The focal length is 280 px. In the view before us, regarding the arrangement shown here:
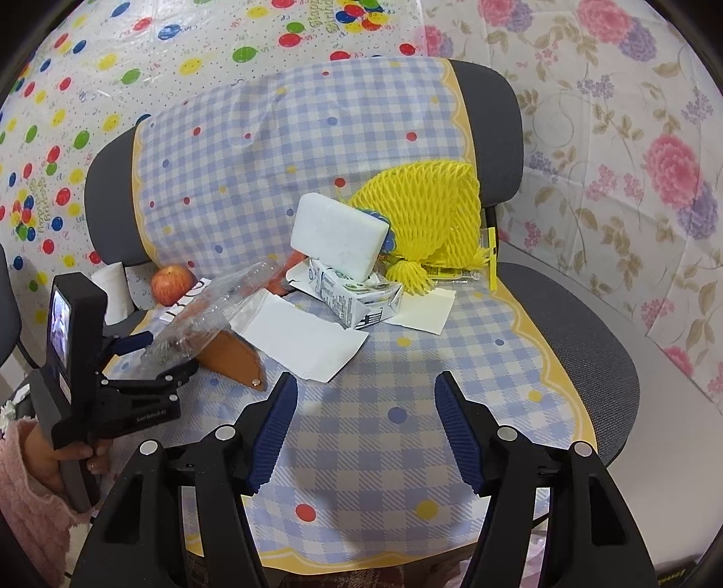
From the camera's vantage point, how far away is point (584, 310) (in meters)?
0.273

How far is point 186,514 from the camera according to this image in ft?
0.475

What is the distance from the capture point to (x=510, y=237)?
1.838ft

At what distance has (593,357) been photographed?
215 millimetres

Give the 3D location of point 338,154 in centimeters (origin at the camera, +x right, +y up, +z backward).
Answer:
(-3.8, 22.0, -35.6)

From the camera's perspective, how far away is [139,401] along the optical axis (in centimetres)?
14.7

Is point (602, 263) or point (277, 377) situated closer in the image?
point (277, 377)

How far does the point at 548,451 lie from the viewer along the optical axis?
6.6 cm

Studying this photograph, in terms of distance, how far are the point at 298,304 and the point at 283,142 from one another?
0.239 metres

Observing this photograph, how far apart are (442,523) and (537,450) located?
12.7cm

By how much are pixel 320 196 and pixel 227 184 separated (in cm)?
17.0

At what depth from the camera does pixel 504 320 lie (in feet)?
0.945

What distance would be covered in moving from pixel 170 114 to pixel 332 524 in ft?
1.953

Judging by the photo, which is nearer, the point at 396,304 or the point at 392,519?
the point at 392,519

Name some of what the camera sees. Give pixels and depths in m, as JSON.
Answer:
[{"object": "chair seat", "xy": [564, 317], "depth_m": 0.270}, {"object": "milk carton", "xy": [356, 298], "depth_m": 0.267}]

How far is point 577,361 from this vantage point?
0.217m

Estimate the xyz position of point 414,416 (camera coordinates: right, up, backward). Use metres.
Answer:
(0.039, -0.085, -0.206)

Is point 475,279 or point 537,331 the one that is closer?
point 537,331
